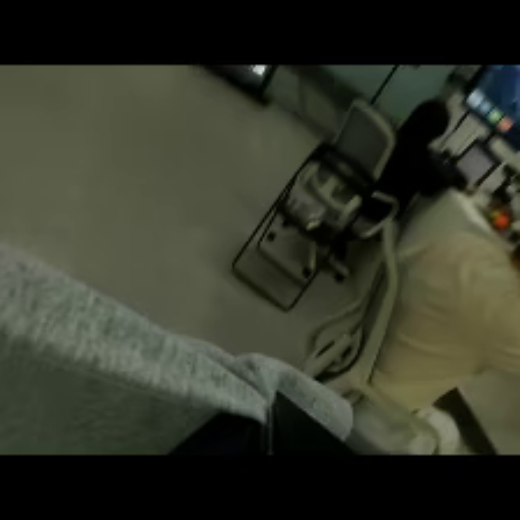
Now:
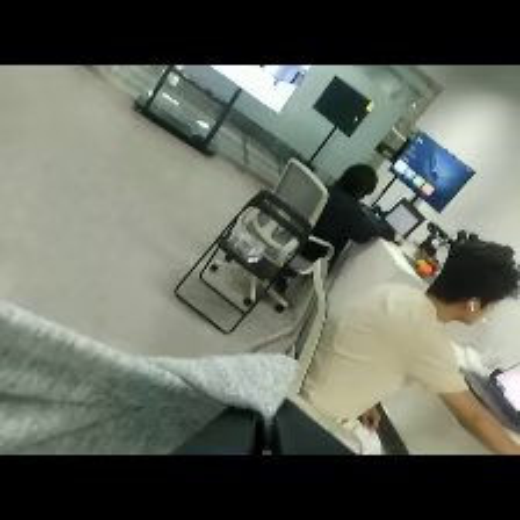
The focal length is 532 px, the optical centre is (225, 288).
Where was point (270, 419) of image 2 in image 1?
on the gripper
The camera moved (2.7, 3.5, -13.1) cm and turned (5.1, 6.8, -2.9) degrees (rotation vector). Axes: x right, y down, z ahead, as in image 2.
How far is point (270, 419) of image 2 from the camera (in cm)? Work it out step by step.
In image 1: it moves with the camera, so can't triangulate
Depth by eye ≈ 14.2 cm
